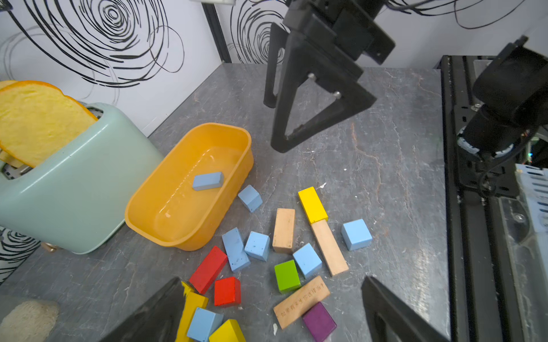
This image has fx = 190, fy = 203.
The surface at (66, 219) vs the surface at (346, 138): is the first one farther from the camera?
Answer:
No
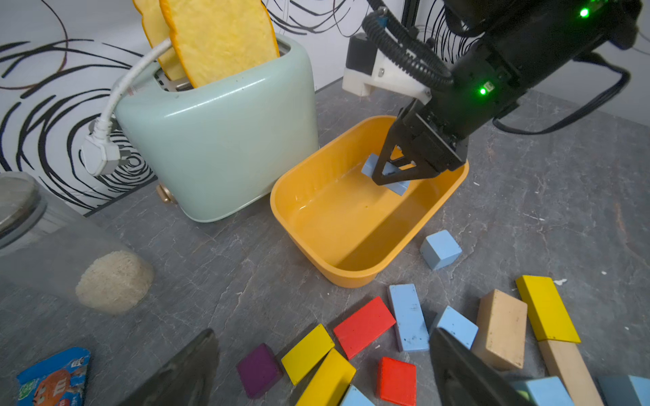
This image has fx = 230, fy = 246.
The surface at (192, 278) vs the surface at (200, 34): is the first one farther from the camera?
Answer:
Yes
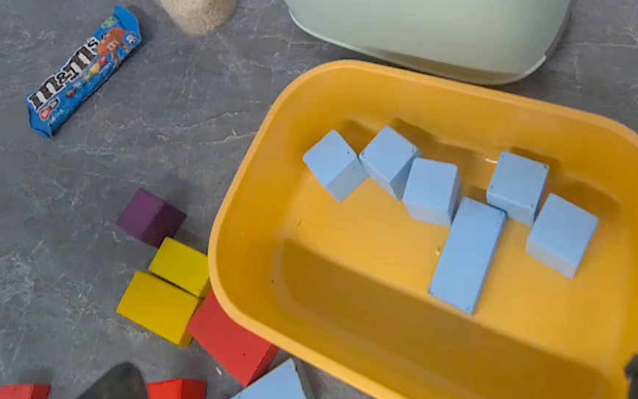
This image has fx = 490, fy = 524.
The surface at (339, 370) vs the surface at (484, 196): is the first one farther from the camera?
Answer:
No
